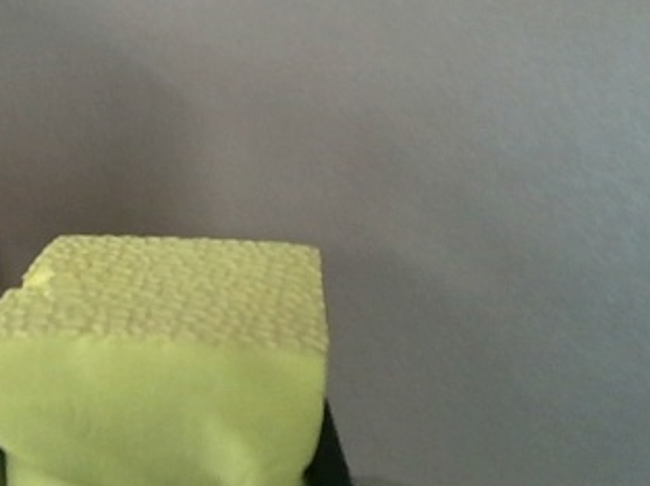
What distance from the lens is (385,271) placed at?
0.256m

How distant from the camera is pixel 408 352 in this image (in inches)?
10.49

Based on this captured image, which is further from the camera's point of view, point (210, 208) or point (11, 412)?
point (210, 208)

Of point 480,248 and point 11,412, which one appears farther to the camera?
point 480,248

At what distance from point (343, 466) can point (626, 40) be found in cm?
15.7

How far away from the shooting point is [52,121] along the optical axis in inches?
9.28

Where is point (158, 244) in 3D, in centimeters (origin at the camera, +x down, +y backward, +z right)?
(0.0, -17.3, -3.6)

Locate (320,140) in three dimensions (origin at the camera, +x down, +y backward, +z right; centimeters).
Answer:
(-3.1, -24.1, -0.2)

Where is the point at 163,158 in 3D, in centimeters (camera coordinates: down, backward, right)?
(-2.6, -24.1, -5.0)

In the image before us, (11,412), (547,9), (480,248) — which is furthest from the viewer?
(480,248)

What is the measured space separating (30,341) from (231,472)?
0.039 metres

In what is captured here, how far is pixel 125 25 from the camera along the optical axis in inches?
8.92

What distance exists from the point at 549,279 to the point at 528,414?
4.7cm

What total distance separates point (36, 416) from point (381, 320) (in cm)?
14.8

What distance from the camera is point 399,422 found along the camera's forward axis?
0.275m

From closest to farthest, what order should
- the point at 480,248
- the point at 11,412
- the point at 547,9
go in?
the point at 11,412
the point at 547,9
the point at 480,248

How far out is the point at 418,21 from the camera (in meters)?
0.230

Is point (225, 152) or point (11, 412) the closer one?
point (11, 412)

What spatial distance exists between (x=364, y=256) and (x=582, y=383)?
0.081 m

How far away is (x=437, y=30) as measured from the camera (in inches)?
9.09

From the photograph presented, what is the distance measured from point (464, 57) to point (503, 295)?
7.5 cm

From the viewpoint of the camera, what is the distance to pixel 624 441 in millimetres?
280

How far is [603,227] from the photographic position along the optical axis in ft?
0.832
